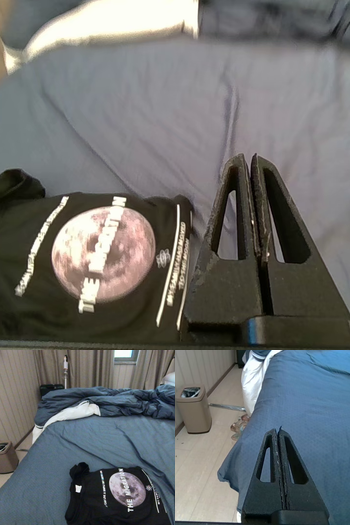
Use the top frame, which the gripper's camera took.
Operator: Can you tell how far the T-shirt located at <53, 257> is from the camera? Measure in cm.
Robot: About 43.2 centimetres.
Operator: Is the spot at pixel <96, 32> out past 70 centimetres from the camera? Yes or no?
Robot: yes
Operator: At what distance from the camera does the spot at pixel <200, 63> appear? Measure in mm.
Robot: Close to 847 millimetres.
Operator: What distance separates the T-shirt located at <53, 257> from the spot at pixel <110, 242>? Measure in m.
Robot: approx 0.072 metres
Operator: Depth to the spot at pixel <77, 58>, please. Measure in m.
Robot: The depth is 0.885 metres.
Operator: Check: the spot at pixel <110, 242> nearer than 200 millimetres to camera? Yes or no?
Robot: no
